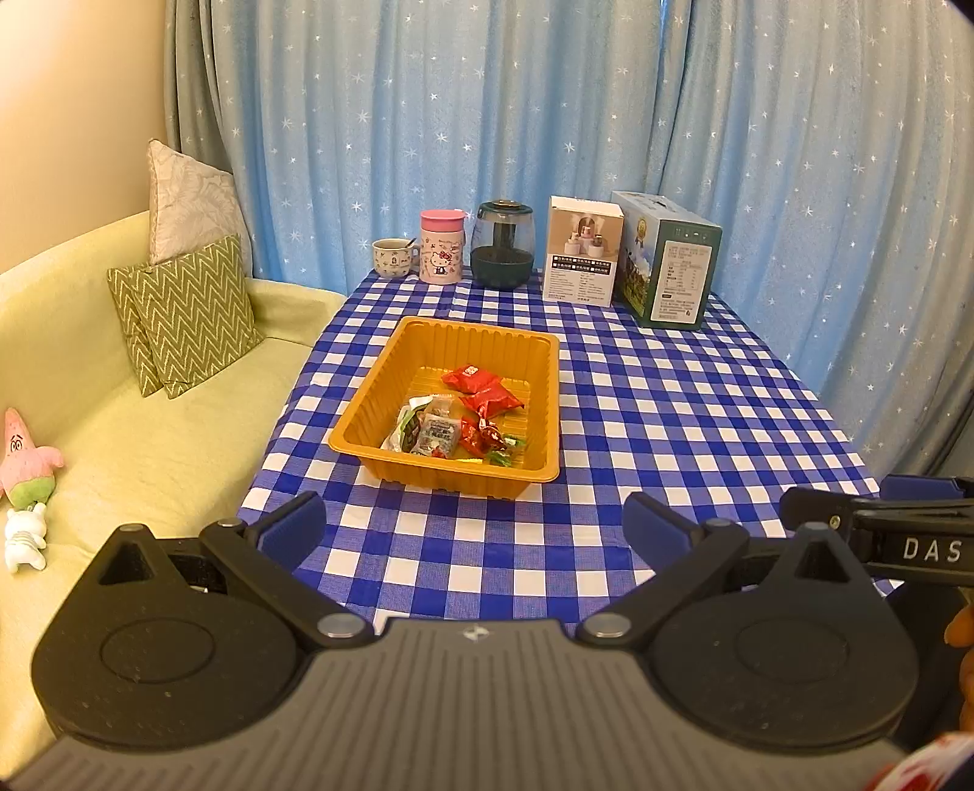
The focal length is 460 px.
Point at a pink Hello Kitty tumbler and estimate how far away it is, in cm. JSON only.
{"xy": [441, 226], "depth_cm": 84.4}
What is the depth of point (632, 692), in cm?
4.5
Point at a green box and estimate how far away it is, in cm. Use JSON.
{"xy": [668, 251], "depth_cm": 70.3}
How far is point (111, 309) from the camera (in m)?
0.97
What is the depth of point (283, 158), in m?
1.19
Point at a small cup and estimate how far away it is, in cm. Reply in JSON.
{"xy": [394, 257], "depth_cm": 88.2}
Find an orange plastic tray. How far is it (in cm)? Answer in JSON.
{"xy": [420, 350], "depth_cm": 63.2}
